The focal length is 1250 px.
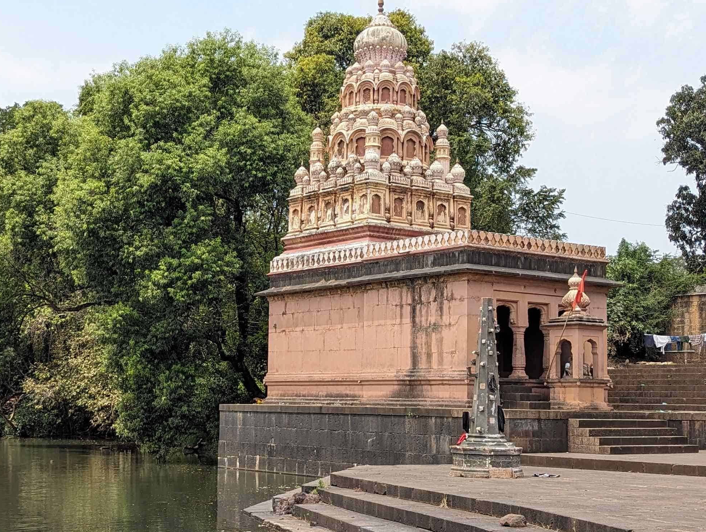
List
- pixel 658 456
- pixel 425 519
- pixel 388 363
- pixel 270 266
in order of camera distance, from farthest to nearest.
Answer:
pixel 270 266 → pixel 388 363 → pixel 658 456 → pixel 425 519

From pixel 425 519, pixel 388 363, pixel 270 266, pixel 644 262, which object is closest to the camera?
pixel 425 519

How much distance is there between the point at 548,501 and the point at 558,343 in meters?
12.0

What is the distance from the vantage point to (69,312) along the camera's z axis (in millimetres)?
36876

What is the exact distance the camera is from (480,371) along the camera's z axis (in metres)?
17.3

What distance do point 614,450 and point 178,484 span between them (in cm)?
808

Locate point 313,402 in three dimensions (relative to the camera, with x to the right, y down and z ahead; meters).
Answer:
(-0.85, 2.95, 26.89)

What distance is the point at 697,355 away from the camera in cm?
3266

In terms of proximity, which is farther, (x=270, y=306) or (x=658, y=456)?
(x=270, y=306)

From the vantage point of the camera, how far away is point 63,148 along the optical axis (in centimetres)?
3578

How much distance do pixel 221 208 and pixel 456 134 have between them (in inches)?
373

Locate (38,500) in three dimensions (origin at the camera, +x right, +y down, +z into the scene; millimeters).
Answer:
(-4730, 3532, 18621)

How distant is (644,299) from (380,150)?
28.9 ft

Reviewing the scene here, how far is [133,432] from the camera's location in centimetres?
3226

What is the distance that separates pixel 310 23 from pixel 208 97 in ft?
38.6

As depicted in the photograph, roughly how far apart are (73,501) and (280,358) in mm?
10280

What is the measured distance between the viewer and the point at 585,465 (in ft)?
62.6

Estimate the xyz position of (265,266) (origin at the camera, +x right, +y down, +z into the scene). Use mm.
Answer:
(-2208, 10, 31565)

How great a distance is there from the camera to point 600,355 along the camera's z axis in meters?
24.3

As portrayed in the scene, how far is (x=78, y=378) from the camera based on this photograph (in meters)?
37.2

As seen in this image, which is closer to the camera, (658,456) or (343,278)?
(658,456)

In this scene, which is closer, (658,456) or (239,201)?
(658,456)

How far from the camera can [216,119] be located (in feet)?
98.3
